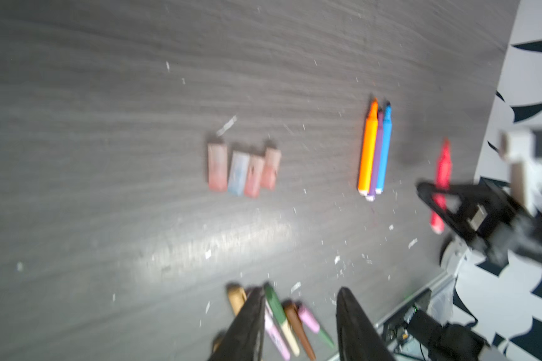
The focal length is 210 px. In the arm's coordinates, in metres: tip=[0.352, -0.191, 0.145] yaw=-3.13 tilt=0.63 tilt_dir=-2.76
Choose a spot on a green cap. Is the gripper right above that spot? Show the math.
Green cap: at (271, 297)
Going straight down, the gripper lands at: (218, 206)
Gap right in the picture ≈ 0.048 m
Gap up in the picture ≈ -0.114 m
Picture right, in the arm's axes = (cos(yaw), sin(yaw)) = (cos(-3.13), sin(-3.13)) = (-1.000, -0.012)
Picture up, in the arm's axes = (-sin(yaw), cos(yaw)) = (0.012, -1.000)
Move = gap right · picture right + gap up · picture up = 0.048 · (-1.000, -0.012) + (-0.114) · (0.012, -1.000) = (-0.049, 0.113) m
Target = tip + move = (0.352, -0.191) + (-0.049, 0.113) = (0.303, -0.078) m
Distance to move = √((-0.049)² + 0.113²) = 0.123 m
Lined up (within 0.02 m)? 0.123 ≥ 0.02, so no
